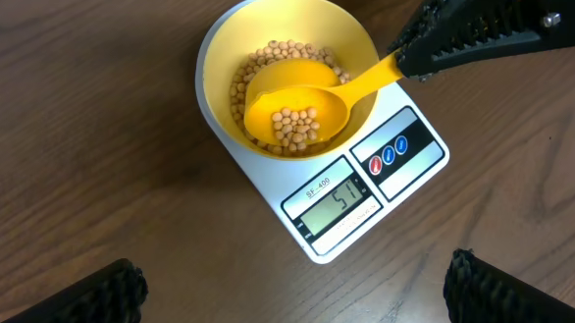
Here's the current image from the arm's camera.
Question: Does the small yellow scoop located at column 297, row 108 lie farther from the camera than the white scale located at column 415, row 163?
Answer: No.

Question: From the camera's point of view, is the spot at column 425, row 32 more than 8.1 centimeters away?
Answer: Yes.

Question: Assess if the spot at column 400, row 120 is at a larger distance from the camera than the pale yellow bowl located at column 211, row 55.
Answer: Yes.

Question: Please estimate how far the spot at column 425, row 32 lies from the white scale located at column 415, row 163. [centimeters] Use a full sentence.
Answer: The distance of the spot at column 425, row 32 from the white scale located at column 415, row 163 is about 14.6 centimeters.

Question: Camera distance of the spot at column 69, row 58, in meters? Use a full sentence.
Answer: In camera coordinates, the spot at column 69, row 58 has a depth of 0.307 meters.

